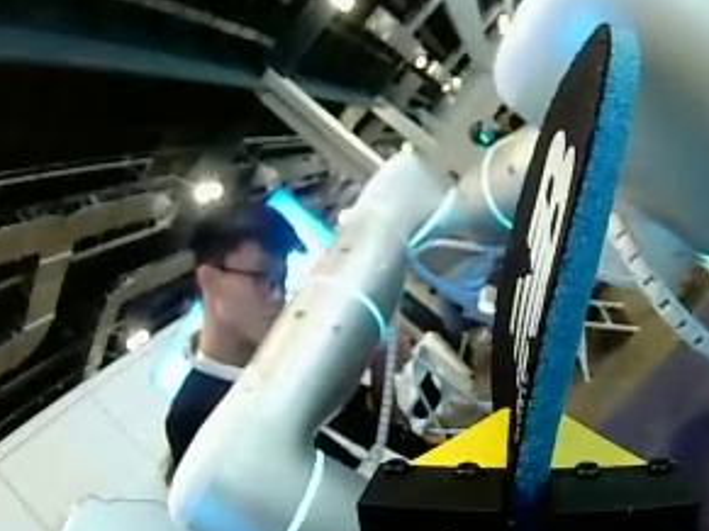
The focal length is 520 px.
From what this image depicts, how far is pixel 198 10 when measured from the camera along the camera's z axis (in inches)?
192.56

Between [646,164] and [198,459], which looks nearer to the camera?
[646,164]

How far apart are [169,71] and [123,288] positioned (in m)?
3.268

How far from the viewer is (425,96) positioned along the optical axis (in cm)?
736.3

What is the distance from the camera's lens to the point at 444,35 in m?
7.097

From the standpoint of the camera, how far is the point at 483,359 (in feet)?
15.916

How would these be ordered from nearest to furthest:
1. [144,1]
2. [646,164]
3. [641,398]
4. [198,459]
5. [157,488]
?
[646,164]
[198,459]
[641,398]
[157,488]
[144,1]

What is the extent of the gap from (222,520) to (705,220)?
1.219 feet

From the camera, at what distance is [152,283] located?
701.1 cm

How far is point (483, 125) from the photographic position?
3494 mm

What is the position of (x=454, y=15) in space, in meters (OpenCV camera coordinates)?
(1.275, -3.632, 6.778)

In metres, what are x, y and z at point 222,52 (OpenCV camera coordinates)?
(-1.682, -2.361, 5.537)

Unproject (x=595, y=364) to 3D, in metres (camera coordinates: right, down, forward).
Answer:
(1.383, 0.608, 2.743)

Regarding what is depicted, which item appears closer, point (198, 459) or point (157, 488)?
point (198, 459)

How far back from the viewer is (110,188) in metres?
5.740

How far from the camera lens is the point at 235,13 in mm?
5314

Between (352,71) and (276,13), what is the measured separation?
197.8cm

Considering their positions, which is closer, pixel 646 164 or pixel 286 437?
pixel 646 164

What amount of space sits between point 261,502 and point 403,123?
744.0 cm

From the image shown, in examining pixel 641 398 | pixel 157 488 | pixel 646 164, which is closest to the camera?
pixel 646 164

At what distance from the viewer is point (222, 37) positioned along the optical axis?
5.598 m

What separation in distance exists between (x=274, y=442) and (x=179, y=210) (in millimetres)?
6888

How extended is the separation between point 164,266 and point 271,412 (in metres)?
7.226
